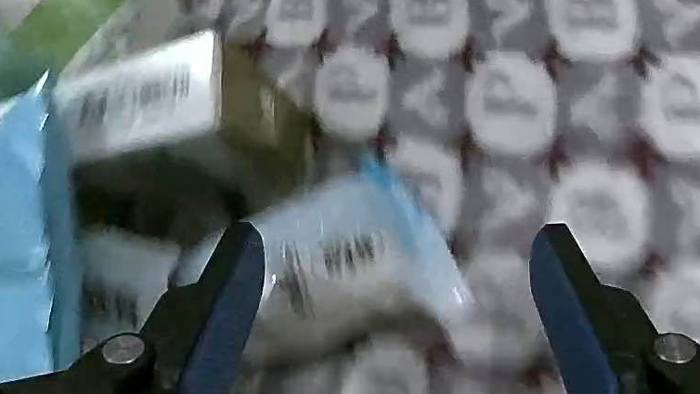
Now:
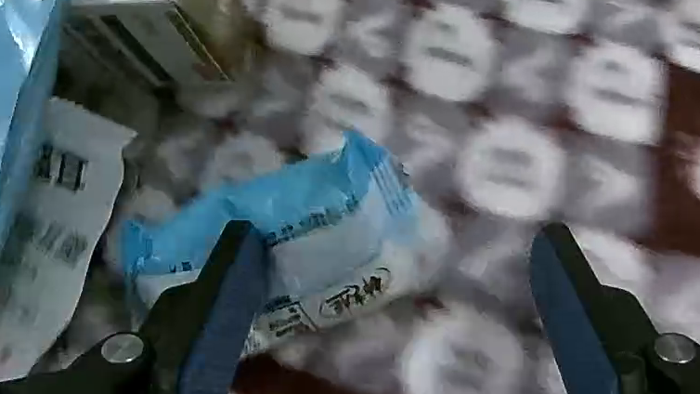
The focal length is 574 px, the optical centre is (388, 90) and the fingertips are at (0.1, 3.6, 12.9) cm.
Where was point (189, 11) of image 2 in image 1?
[235, 123]
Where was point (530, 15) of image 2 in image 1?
[583, 43]
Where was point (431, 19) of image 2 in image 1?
[483, 71]
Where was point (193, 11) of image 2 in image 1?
[239, 121]
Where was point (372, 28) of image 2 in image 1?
[426, 94]
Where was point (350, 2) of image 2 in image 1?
[397, 70]
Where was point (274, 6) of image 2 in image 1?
[321, 91]
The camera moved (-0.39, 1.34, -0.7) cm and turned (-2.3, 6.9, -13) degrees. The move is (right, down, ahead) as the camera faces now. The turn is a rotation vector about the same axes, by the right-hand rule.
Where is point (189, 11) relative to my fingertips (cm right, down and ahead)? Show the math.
In image 1: (235, 123)
Lens distortion: too large to triangulate
Depth by eye ≈ 13.7 cm
Right of the camera ≈ -5.0 cm
Down from the camera ≈ -2.0 cm
Offset = (right, down, depth) − fingertips = (-5.0, -2.0, 13.7) − (0.1, 3.6, 12.9) = (-5.1, -5.6, 0.8) cm
If I closed now, would that point be between the fingertips? no
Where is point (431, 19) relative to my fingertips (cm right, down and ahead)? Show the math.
In image 1: (483, 71)
Lens distortion: small
Without the rotation = (483, 71) rotated by (2.3, -6.9, 13) degrees = (418, 62)
Shift in y = 62 − 19 = 43 px
Pixels from centre = 62 − 90 = -28 px
Depth = (focal length × move down − pixels from centre × move ahead) ÷ shift = (574 × 1.34 − (-28) × (-0.7)) ÷ 43 = (769.16 − 19.6) ÷ 43 = 749.56 ÷ 43 = 17.4 cm
Right of the camera = (x − centre x) × depth ÷ focal length = (431 − 388) × 17.4 ÷ 574 = 1.3 cm
Down from the camera = (y − centre y) × depth ÷ focal length = (19 − 90) × 17.4 ÷ 574 = -2.2 cm
Offset = (right, down, depth) − fingertips = (1.3, -2.2, 17.4) − (0.1, 3.6, 12.9) = (1.2, -5.8, 4.5) cm
If I closed now, would that point be between the fingertips? no
